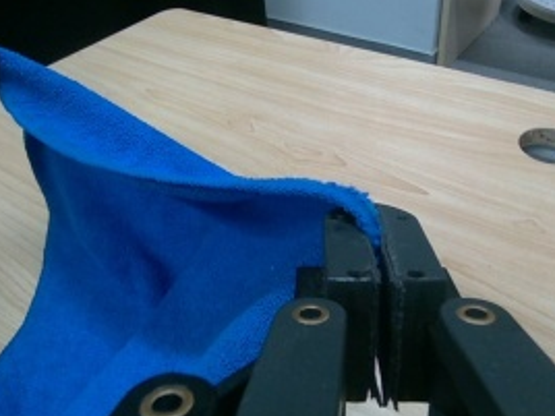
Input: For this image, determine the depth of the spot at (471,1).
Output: 150.2 cm
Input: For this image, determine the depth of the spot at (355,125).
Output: 40.3 cm
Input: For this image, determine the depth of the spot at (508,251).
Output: 27.9 cm
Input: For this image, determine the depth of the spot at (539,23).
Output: 169.0 cm
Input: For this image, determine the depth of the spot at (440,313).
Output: 6.8 cm
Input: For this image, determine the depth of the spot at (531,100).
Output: 39.4 cm
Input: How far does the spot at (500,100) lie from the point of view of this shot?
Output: 40.1 cm
